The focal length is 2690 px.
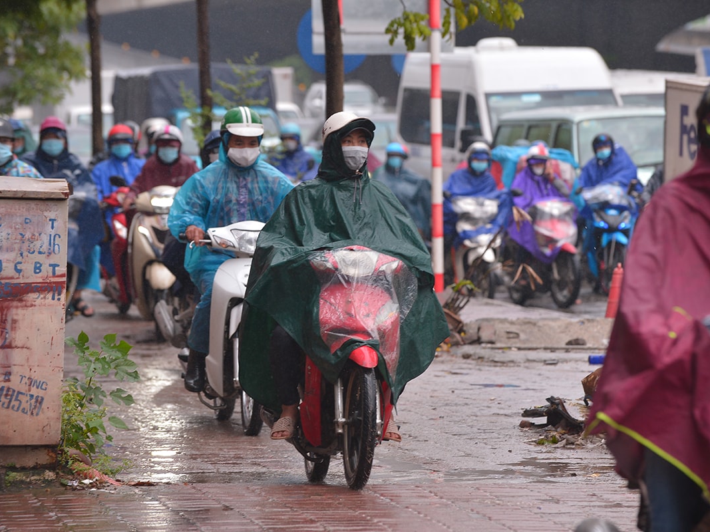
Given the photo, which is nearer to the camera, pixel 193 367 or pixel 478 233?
pixel 193 367

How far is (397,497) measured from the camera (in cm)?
1144

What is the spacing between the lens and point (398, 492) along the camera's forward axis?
38.4 ft

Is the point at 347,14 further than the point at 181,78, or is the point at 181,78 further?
the point at 181,78

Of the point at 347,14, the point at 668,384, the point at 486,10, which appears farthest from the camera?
the point at 347,14

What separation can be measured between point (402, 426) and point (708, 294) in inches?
355

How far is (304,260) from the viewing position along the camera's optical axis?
12.0 meters

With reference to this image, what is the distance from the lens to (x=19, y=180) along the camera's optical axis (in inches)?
487

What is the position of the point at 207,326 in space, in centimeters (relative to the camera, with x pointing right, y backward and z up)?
(-88, -1614, -36)

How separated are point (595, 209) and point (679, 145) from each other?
388 inches

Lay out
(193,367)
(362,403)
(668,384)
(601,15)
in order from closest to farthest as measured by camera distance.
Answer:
(668,384)
(362,403)
(193,367)
(601,15)

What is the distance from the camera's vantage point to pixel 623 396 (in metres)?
6.45

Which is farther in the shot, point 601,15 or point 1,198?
point 601,15

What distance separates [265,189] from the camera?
16.3 m

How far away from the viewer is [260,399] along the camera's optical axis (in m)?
12.9

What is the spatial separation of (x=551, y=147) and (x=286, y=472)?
22820 mm

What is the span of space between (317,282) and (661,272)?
519 centimetres

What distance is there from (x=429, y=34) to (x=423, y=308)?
26.3 feet

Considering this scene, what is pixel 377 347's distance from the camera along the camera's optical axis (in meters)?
11.6

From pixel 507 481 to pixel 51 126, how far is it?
13.5 m

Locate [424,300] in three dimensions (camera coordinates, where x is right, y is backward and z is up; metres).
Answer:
(0.32, -12.29, -0.16)

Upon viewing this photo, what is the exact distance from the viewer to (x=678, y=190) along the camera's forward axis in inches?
273

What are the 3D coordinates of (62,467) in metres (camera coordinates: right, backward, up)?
(-1.30, -12.00, -0.90)
